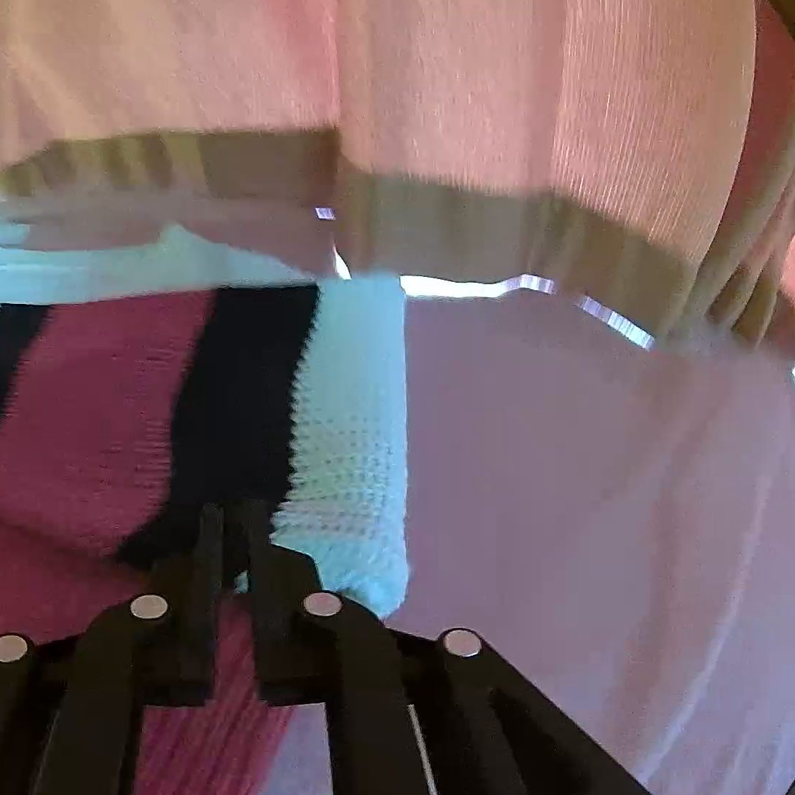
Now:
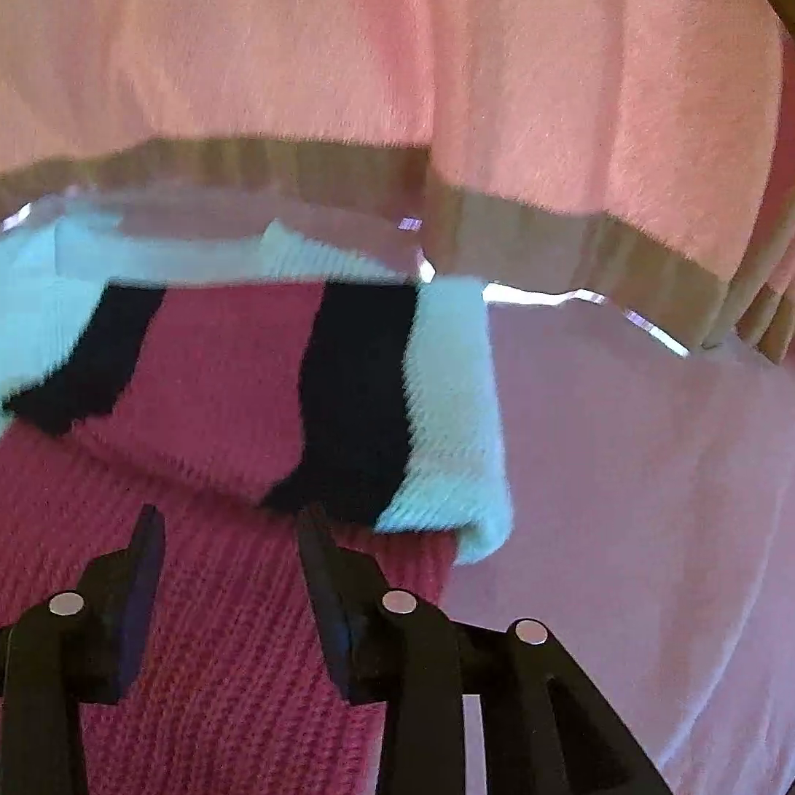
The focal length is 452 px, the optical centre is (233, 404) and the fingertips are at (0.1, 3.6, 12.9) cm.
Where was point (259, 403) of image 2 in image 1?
[132, 434]
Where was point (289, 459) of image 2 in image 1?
[151, 505]
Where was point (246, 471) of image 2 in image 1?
[107, 519]
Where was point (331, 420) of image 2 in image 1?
[202, 455]
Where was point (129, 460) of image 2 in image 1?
out of view
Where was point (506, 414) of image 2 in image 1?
[421, 431]
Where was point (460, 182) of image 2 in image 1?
[370, 164]
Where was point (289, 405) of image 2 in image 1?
[161, 437]
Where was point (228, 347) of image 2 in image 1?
[107, 369]
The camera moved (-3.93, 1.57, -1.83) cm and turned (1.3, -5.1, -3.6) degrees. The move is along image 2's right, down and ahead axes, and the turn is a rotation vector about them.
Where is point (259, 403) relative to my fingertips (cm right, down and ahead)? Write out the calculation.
In image 1: (132, 434)
Lens distortion: small
With the camera's turn undone = (132, 434) rotated by (-1.3, 5.1, 3.6) degrees = (171, 439)
Disparity in x = 171 - 259 = -88 px
Pixels from centre = 171 - 233 = -62 px
Depth = (focal length * move right - pixels from centre * move ahead) / disparity = (452 * (-3.93) - (-62) * (-1.83)) / (-88) = (-1776.36 - 113.46) / (-88) = -1889.82 / (-88) = 21.5 cm
Right of the camera = (x - centre x) * depth / focal length = (259 - 233) * 21.5 / 452 = 1.2 cm
Down from the camera = (y - centre y) * depth / focal length = (403 - 404) * 21.5 / 452 = 0.0 cm
From the fingertips = (right, down, depth) - fingertips = (1.2, 0.0, 21.5) - (0.1, 3.6, 12.9) = (1.1, -3.6, 8.6) cm
Between the fingers? no
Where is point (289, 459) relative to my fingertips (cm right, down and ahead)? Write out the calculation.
In image 1: (151, 505)
Lens distortion: small
With the camera's turn undone = (151, 505) rotated by (-1.3, 5.1, 3.6) degrees = (185, 510)
Disparity in x = 185 - 289 = -104 px
Pixels from centre = 185 - 233 = -48 px
Depth = (focal length * move right - pixels from centre * move ahead) / disparity = (452 * (-3.93) - (-48) * (-1.83)) / (-104) = (-1776.36 - 87.84) / (-104) = -1864.2 / (-104) = 17.9 cm
Right of the camera = (x - centre x) * depth / focal length = (289 - 233) * 17.9 / 452 = 2.2 cm
Down from the camera = (y - centre y) * depth / focal length = (459 - 404) * 17.9 / 452 = 2.2 cm
From the fingertips = (right, down, depth) - fingertips = (2.2, 2.2, 17.9) - (0.1, 3.6, 12.9) = (2.1, -1.4, 5.0) cm
Between the fingers? no
